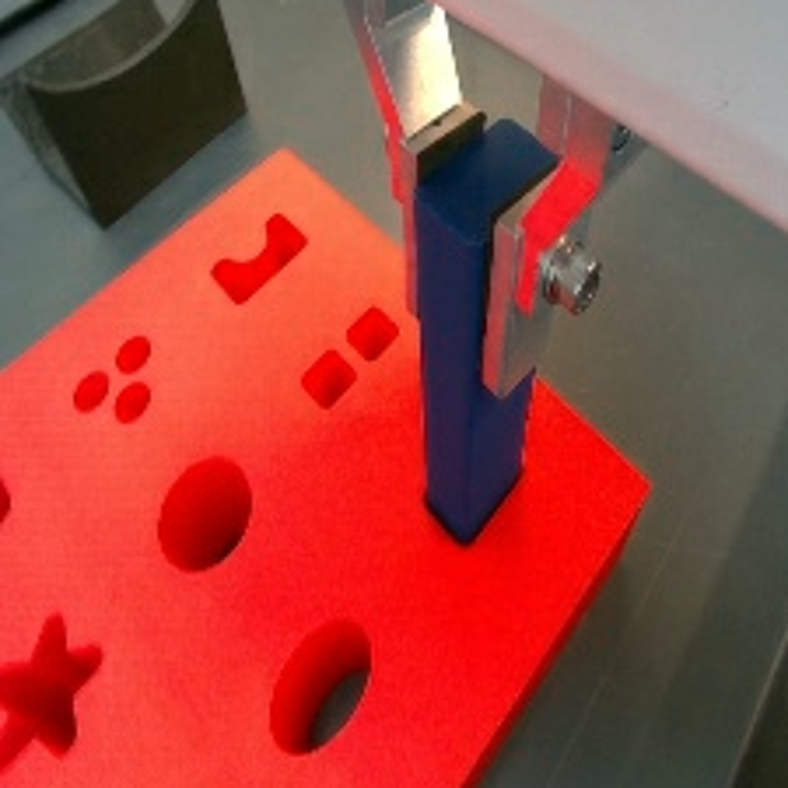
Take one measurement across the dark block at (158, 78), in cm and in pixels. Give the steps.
Physical size: about 14.6 cm
Edges: (39, 162), (226, 31)
Apparent size = sqrt((226 - 39)^2 + (162 - 31)^2) = 228 px
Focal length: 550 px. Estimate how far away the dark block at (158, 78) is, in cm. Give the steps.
Depth = focal length * physical size / apparent size = 550 * 14.6 / 228 = 35.2 cm
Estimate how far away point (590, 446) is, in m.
0.215
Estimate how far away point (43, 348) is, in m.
0.244
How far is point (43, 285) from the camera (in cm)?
33.2
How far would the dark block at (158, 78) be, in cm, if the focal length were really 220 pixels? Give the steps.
Depth = focal length * physical size / apparent size = 220 * 14.6 / 228 = 14.1 cm
